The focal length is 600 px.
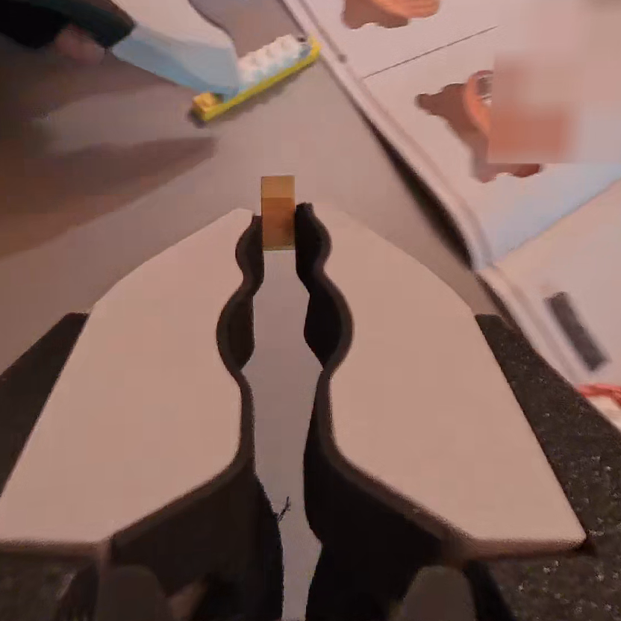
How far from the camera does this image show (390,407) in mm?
80

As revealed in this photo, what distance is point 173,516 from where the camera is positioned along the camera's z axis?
0.221 ft

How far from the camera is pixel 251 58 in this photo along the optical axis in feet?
0.758

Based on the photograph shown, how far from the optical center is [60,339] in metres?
0.089

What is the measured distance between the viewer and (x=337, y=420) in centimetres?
7.8

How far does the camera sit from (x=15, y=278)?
0.640ft
